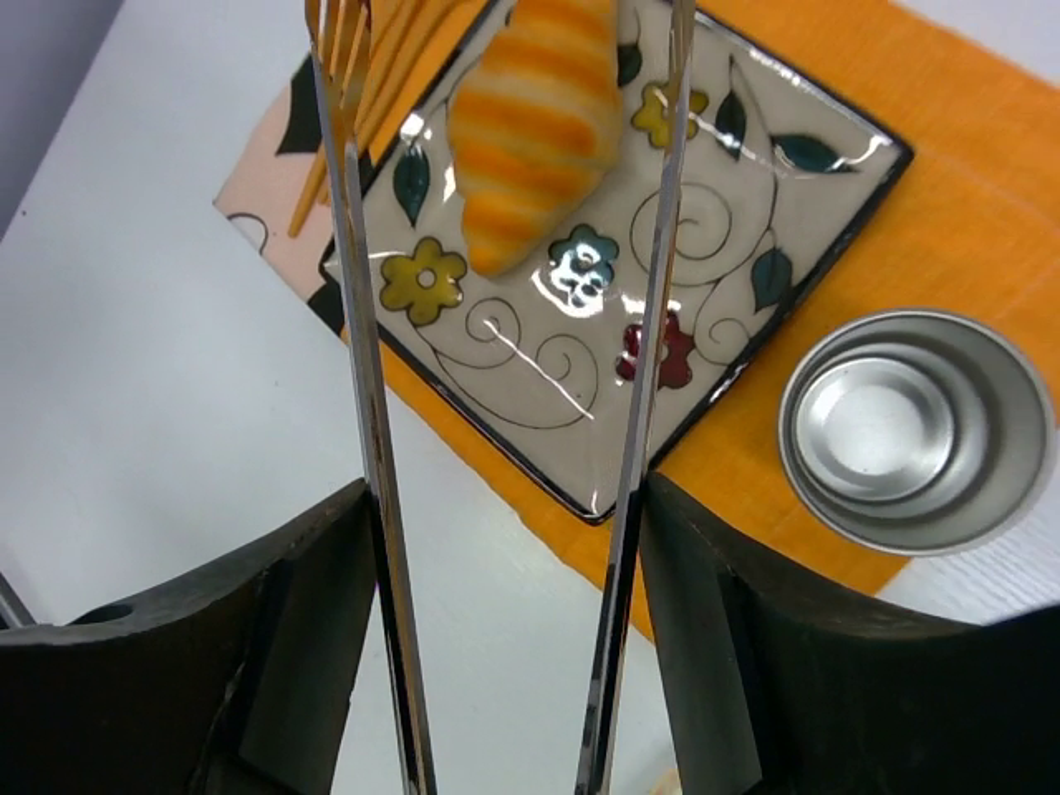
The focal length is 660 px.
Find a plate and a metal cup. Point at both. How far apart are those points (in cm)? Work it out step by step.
Plate: pixel (527, 348), depth ≈ 32.0 cm
Metal cup: pixel (918, 423), depth ≈ 26.9 cm
Gap across the image ≈ 16.6 cm
Depth gap = 32.0 - 26.9 = 5.1 cm
Total distance = √(gap across the image² + depth gap²) = √(16.6² + 5.1²) = 17.4 cm
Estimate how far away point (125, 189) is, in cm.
44.0
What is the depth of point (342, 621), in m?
0.113
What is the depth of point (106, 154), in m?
0.448
